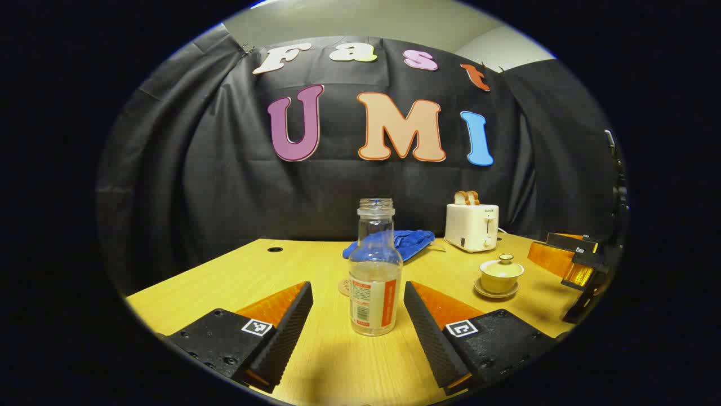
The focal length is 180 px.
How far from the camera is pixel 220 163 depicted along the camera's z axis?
0.541 m

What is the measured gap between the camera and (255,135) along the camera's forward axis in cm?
56.9

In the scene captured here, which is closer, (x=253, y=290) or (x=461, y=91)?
(x=253, y=290)

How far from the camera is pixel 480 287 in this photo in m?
0.229

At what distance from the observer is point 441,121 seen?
59.5 cm

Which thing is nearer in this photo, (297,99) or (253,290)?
(253,290)

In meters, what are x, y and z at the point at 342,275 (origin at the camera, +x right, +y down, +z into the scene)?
(-0.040, 0.171, 0.374)

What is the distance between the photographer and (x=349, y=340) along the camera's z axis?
16.7 centimetres

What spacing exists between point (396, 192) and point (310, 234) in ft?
1.160

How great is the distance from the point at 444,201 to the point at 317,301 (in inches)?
22.54

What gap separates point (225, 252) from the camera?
0.578 metres

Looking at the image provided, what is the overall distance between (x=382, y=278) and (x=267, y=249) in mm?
487

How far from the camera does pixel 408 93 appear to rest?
57.3 centimetres

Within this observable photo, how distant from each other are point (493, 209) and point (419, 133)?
397 millimetres

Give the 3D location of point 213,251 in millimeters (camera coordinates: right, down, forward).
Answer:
(-623, 213, 558)

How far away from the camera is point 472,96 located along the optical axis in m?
0.589

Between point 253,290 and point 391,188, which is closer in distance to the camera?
point 253,290

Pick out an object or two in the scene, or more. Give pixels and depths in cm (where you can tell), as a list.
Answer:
- clear capless bottle (375, 270)
- wood-grain bench (225, 276): 29.6 cm
